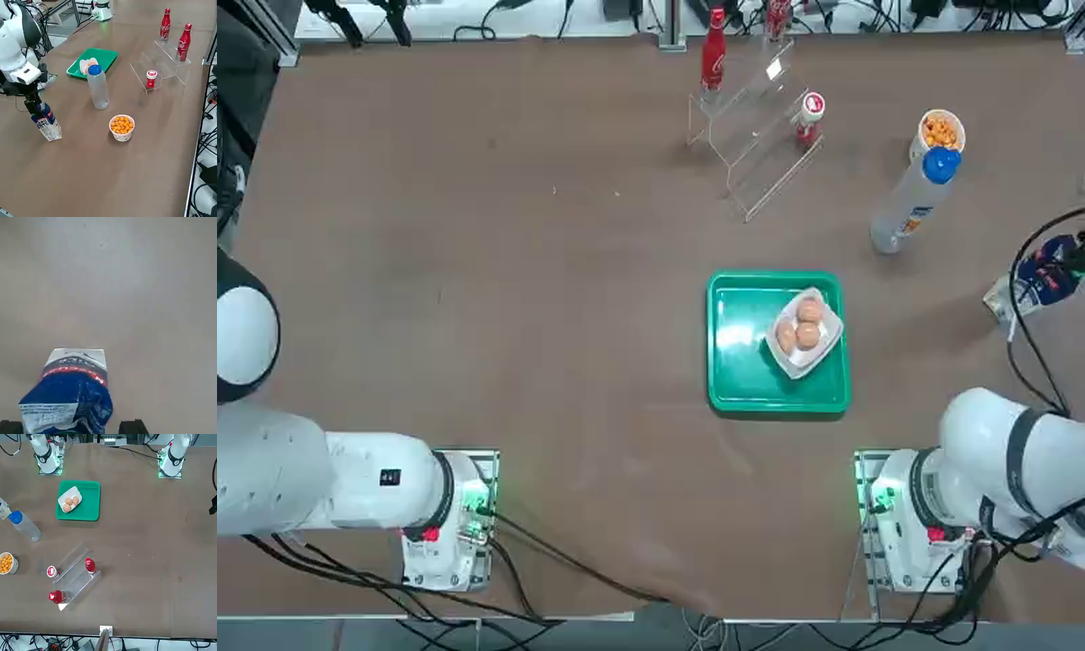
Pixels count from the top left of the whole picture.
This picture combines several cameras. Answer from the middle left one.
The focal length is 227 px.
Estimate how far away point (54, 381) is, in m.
0.152
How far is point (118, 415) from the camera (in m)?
0.354
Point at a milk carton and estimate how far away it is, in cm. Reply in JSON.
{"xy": [71, 397], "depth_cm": 14.6}
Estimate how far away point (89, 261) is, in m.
0.316
